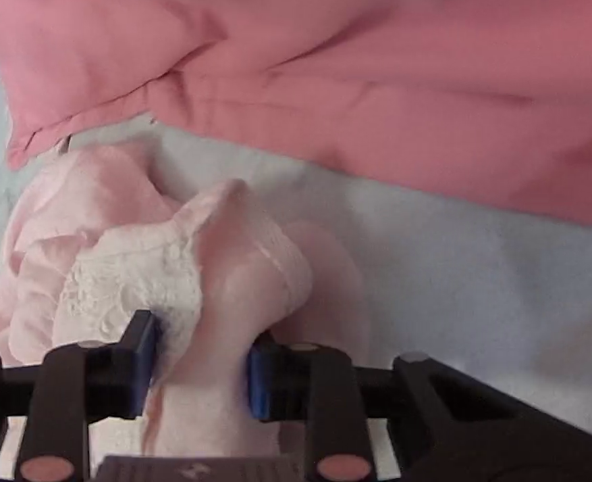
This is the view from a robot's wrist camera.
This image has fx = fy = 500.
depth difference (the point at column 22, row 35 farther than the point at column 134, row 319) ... 0.141 m
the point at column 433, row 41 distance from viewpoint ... 0.117 m
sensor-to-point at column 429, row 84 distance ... 0.133 m
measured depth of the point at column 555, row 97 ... 0.102 m
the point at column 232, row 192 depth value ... 0.133 m
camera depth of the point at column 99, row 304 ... 0.137 m
